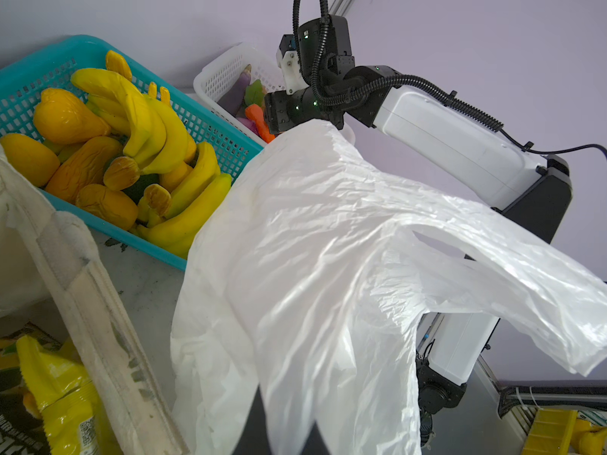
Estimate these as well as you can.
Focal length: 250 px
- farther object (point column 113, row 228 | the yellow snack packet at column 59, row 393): Point column 113, row 228
